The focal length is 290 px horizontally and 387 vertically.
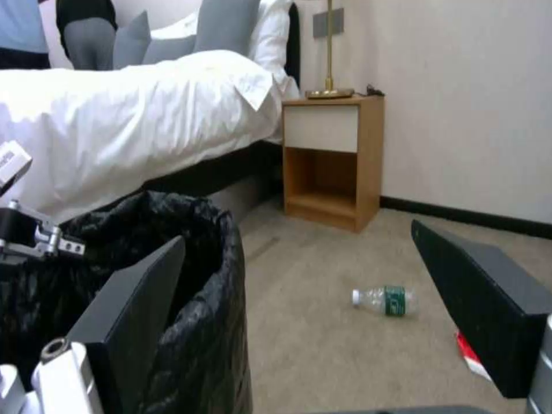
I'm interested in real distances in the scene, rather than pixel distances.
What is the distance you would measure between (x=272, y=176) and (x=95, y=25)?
5.246 feet

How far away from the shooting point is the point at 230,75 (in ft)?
3.78

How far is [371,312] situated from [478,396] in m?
0.29

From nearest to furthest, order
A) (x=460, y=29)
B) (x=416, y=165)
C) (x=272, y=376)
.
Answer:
(x=272, y=376)
(x=460, y=29)
(x=416, y=165)

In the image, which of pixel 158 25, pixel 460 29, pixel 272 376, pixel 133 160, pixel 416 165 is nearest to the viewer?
pixel 272 376

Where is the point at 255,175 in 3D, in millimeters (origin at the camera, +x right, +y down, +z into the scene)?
(-111, -128, 1532)

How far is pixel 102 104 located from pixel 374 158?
3.609 ft

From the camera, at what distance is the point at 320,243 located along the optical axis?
47.74 inches

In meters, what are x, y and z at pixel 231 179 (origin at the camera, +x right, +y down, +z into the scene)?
(-0.196, -0.090, 1.261)

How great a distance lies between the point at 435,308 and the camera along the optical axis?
0.83m

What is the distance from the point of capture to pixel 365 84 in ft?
4.67

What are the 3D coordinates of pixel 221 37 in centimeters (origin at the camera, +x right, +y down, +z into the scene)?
(-26.5, -62.0, 138.4)

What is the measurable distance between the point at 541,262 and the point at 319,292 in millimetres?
801

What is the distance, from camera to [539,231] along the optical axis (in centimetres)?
113.6

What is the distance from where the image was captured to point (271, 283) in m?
1.00

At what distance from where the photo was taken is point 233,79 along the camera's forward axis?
1.15 metres

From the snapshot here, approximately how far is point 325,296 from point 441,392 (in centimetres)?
37.4

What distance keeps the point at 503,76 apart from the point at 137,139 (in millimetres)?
1343

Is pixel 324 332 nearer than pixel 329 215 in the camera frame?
Yes

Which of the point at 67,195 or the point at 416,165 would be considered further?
the point at 416,165

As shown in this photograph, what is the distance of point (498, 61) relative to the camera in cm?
110.2

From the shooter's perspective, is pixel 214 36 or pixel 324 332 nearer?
pixel 324 332

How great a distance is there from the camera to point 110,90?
30.55 inches
